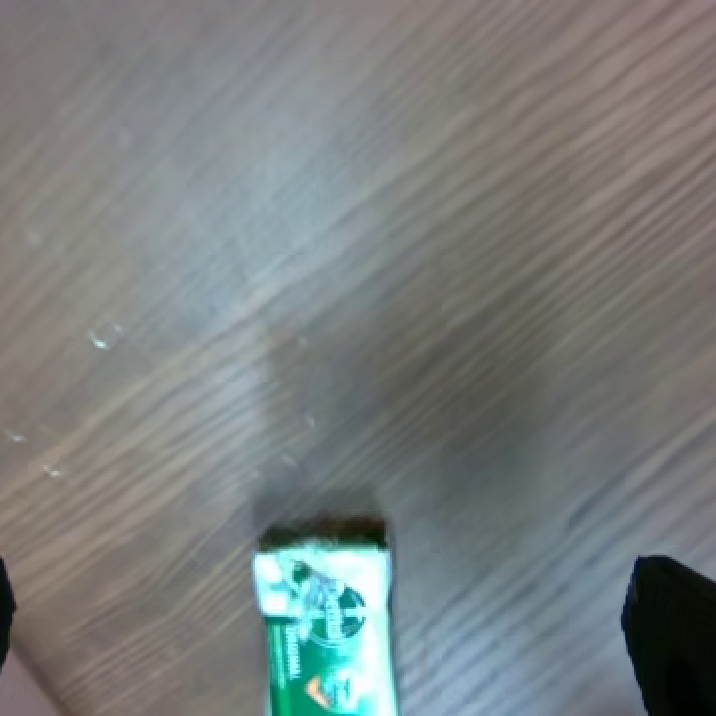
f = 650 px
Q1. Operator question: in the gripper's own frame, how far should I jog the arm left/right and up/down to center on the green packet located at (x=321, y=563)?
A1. 0.004 m right / 0.114 m down

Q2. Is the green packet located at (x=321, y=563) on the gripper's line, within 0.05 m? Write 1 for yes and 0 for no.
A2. 0

